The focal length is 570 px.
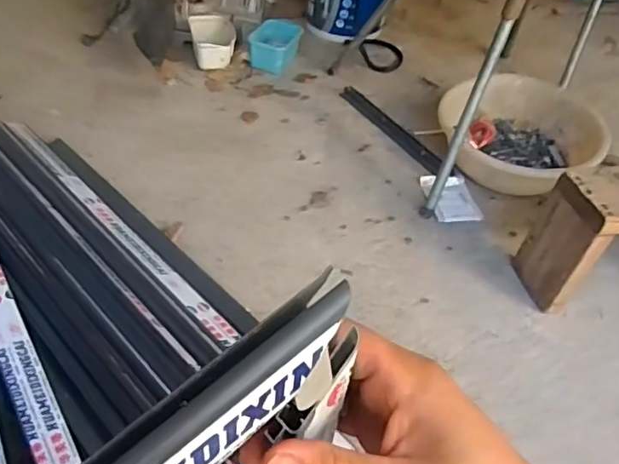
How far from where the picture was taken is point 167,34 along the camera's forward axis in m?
1.566

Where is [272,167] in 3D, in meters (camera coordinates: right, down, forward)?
(-0.092, -0.159, 1.400)

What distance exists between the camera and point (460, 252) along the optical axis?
1251mm

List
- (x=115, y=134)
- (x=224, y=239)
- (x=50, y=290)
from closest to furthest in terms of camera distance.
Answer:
(x=50, y=290)
(x=224, y=239)
(x=115, y=134)

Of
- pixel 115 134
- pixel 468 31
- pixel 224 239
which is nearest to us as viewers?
pixel 224 239

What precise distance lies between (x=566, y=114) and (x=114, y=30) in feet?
4.355

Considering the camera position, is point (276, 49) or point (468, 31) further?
point (468, 31)

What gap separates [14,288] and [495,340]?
34.27 inches

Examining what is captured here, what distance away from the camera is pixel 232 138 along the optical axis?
1.462 meters

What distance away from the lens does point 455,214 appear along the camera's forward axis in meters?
1.305

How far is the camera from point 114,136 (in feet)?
4.646

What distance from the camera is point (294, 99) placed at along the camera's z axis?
62.73 inches

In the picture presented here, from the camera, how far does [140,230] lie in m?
1.127

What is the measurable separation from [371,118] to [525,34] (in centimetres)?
80.0

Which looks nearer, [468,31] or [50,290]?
[50,290]

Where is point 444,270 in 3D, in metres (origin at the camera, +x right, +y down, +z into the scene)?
(0.278, 0.080, 1.228)

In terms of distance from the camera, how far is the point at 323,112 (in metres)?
1.562

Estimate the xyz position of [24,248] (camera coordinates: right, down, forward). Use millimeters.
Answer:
(-526, 30, 1015)

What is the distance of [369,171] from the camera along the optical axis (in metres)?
1.417

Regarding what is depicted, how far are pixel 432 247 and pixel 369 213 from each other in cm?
16.0

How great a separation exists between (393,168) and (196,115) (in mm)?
532

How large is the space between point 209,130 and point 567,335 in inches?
36.87

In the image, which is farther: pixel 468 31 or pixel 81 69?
pixel 468 31
